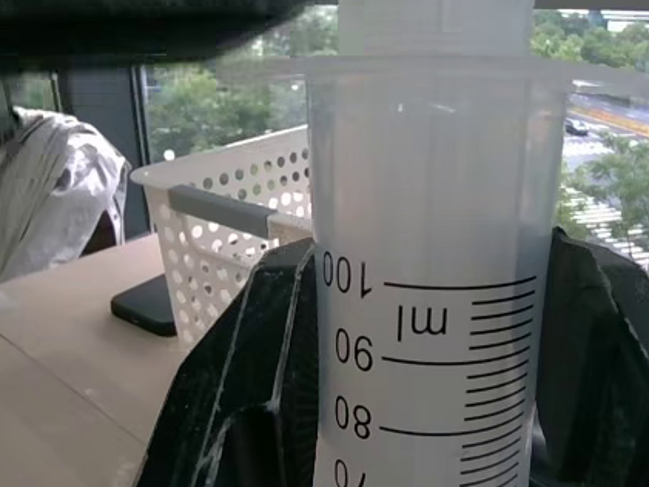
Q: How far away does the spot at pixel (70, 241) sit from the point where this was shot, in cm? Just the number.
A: 75.7
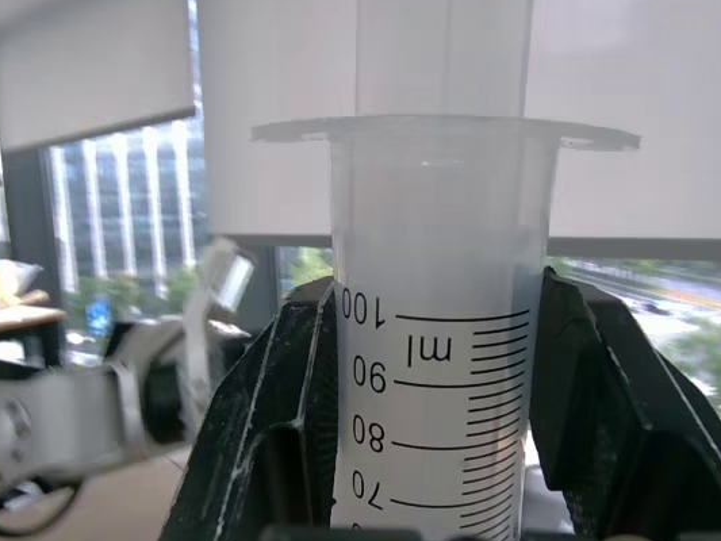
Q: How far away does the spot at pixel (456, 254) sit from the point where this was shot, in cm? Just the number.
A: 7.7
